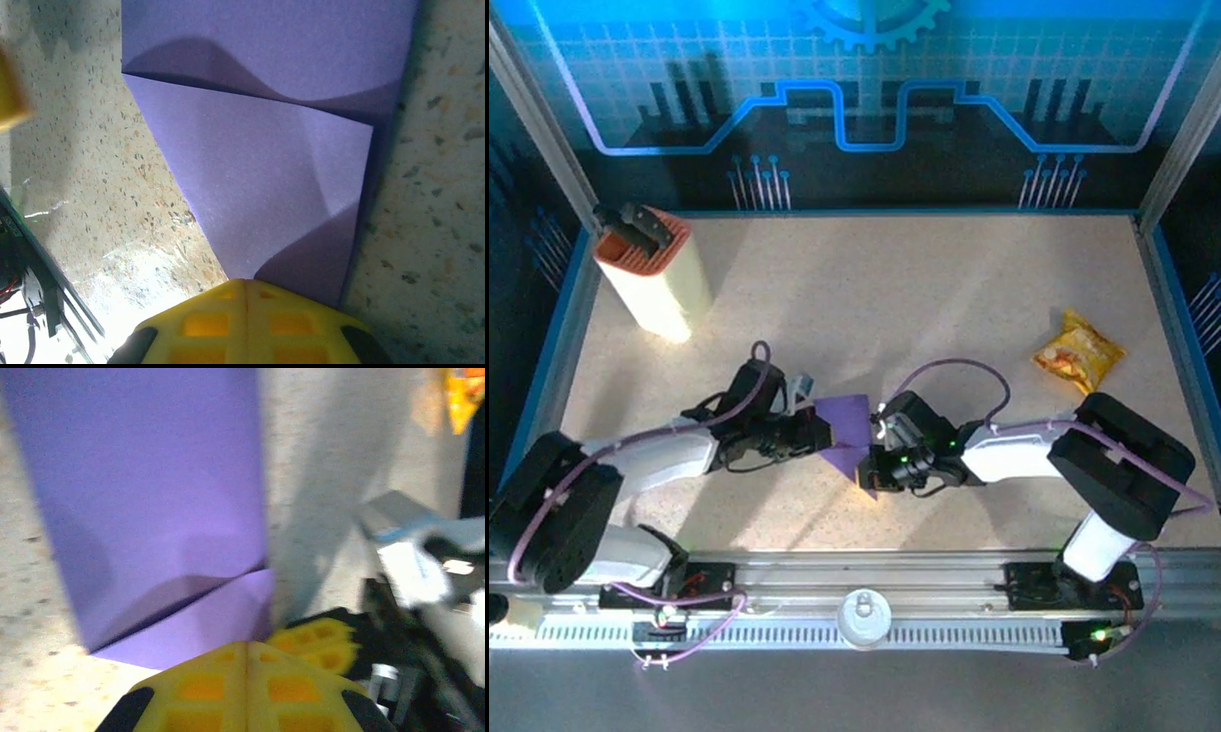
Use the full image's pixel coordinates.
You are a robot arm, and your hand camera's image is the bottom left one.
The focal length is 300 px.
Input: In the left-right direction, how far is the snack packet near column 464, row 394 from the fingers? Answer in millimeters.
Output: 259 to the right
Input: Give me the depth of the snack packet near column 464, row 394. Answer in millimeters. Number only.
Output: 350
